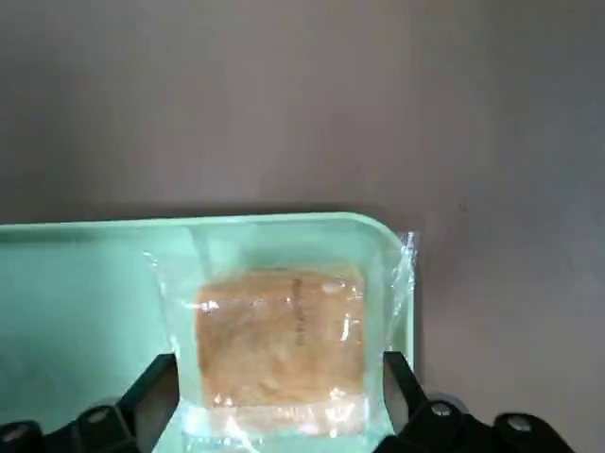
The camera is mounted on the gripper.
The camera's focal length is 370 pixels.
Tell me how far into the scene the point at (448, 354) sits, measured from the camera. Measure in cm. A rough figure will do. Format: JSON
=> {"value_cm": 20}
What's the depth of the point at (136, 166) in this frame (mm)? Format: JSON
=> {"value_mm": 197}
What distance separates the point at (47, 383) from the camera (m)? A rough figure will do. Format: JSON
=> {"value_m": 0.22}
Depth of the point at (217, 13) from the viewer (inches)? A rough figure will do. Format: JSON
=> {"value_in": 7}
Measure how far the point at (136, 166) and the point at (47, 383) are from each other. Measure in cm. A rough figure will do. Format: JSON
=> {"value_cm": 15}
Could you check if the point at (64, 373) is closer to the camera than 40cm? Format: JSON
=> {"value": true}
